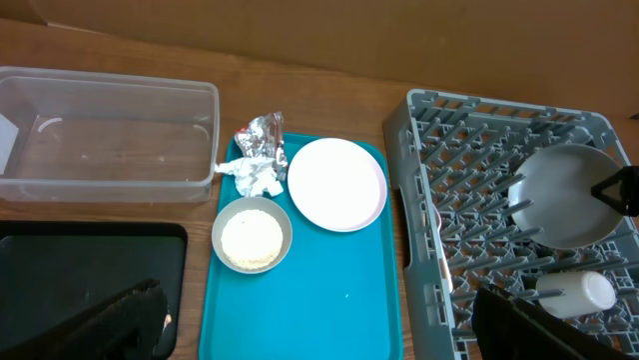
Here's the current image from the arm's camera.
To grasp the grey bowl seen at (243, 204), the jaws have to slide left.
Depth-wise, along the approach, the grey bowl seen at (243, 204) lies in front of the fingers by 38 cm.
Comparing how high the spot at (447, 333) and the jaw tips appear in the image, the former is lower.
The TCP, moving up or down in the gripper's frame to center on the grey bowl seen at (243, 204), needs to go 19 cm down.
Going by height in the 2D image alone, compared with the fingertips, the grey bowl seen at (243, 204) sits higher.
